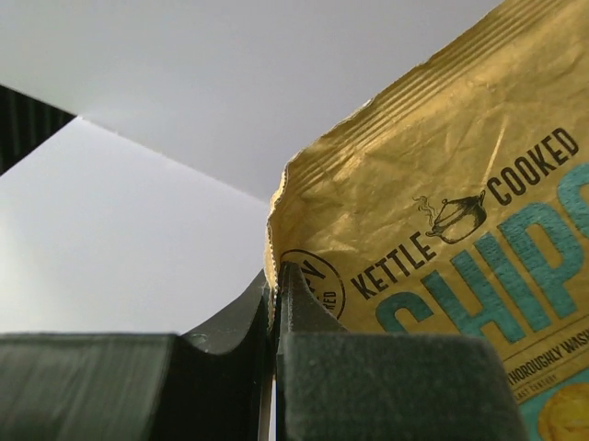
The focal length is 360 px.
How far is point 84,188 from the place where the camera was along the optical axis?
21.25 inches

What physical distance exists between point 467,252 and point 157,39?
465 mm

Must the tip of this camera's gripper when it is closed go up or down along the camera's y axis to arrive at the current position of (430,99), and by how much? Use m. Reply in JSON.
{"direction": "up", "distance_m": 0.070}

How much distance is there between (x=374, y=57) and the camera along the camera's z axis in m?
0.415

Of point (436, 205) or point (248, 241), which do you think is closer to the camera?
point (436, 205)

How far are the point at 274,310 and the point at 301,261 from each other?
2.14 inches

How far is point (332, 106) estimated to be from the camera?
18.65 inches

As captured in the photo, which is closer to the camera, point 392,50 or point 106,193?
point 392,50

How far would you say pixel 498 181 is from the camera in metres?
0.143

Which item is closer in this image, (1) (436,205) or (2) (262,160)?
(1) (436,205)

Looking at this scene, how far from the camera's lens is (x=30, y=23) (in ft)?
1.596

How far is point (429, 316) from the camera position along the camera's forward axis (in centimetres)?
14.6

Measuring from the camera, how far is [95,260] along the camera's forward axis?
1.602ft

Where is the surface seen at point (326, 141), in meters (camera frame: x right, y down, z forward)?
(0.012, -0.035, 0.148)

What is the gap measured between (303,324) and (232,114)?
484mm

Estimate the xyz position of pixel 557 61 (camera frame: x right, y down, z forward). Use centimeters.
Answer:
(10.0, -6.3, 13.7)

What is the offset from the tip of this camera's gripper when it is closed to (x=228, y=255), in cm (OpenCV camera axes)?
(-9.9, 2.8, 40.3)

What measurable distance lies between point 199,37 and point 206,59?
0.028 m

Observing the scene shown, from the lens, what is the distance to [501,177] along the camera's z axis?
0.143 m

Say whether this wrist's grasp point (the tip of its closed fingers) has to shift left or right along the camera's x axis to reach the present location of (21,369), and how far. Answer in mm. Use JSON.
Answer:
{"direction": "left", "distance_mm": 17}

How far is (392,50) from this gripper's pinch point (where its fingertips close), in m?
0.352

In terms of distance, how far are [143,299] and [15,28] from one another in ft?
1.378

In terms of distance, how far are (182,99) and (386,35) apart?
29.4 cm

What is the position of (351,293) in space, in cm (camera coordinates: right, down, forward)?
(2.2, 2.8, 14.9)

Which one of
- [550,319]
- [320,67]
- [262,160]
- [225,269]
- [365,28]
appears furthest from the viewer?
[262,160]

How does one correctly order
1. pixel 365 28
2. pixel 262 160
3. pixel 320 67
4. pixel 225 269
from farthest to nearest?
pixel 262 160 → pixel 225 269 → pixel 320 67 → pixel 365 28

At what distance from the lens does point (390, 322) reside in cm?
14.9
